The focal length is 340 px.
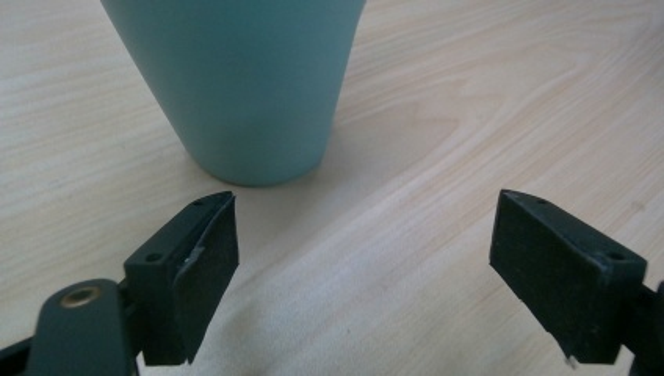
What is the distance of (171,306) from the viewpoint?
64 millimetres

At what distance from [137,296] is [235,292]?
62 millimetres

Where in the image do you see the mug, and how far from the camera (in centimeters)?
(238, 86), 9.6 centimeters

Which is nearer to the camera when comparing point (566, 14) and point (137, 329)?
point (137, 329)

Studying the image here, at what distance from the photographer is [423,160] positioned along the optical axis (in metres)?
0.167

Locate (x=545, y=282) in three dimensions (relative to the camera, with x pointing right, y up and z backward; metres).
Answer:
(0.049, -0.021, -0.077)

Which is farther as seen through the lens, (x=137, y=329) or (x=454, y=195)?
(x=454, y=195)

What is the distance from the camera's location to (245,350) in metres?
0.113

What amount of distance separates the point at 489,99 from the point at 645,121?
0.314ft

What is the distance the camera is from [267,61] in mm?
89

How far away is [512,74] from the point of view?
0.214 metres

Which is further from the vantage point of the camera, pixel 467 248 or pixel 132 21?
pixel 467 248

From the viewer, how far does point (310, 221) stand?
0.466 feet

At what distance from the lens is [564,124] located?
0.192 m

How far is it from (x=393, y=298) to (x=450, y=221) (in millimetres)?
44

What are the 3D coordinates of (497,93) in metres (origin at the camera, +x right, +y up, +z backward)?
(0.098, 0.057, -0.202)

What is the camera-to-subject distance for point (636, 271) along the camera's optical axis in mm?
62

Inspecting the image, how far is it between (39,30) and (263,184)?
6.70 inches
